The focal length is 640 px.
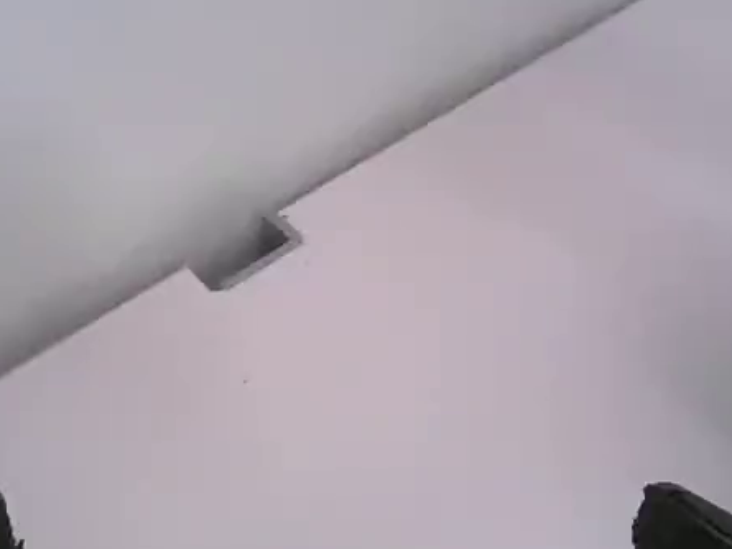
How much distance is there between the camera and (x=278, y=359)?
1.098 ft

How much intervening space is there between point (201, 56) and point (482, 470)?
0.818 feet

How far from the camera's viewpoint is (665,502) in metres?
0.089

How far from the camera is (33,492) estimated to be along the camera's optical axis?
0.930ft

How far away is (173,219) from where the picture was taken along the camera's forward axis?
1.239ft

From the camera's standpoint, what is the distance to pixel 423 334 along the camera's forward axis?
34.6 cm

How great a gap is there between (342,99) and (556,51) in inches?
8.27

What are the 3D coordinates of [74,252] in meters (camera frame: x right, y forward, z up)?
(-0.160, 0.343, 0.012)

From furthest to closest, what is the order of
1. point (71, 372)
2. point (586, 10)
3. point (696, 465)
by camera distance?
point (586, 10) > point (71, 372) > point (696, 465)

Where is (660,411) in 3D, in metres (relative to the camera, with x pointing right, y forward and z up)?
(0.143, 0.320, -0.067)

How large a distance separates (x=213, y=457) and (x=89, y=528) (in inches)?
2.42

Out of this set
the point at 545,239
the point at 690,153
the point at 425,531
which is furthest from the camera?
the point at 690,153

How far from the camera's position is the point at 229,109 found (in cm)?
36.1

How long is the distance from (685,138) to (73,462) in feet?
1.425

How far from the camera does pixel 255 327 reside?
34.8 centimetres

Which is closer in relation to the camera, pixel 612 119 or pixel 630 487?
pixel 630 487

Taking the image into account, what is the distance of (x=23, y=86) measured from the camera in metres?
0.277

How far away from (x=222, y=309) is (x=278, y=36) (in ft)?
0.510

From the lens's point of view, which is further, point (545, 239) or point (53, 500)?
point (545, 239)

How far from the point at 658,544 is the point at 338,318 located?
0.881 ft

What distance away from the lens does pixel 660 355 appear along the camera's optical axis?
1.119 feet

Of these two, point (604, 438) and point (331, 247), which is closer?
point (604, 438)

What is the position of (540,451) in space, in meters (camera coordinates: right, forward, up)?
(0.081, 0.305, -0.083)
